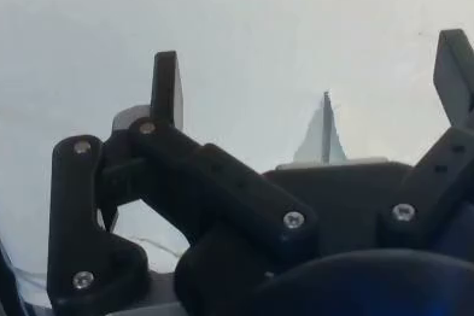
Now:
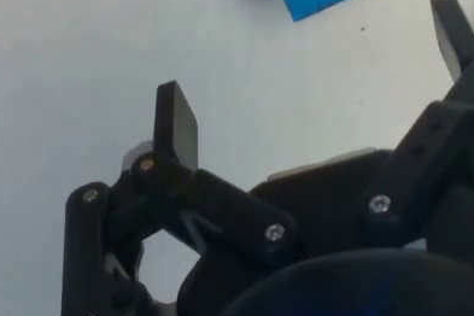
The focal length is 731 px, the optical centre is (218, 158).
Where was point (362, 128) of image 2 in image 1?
[382, 10]
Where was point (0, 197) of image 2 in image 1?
[109, 48]
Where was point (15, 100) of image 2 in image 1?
out of view
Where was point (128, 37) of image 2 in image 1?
out of view
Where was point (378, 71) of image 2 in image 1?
out of view
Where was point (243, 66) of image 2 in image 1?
out of view
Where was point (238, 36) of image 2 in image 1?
out of view
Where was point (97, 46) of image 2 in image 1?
out of view
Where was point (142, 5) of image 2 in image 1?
out of view
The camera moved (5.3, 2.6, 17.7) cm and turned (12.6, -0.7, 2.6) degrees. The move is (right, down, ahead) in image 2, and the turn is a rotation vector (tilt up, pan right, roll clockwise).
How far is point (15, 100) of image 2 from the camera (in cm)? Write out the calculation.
In image 1: out of view, so can't triangulate
Depth by eye: about 44.8 cm
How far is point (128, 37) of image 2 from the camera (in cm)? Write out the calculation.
In image 1: out of view, so can't triangulate
Depth by eye: about 42.6 cm
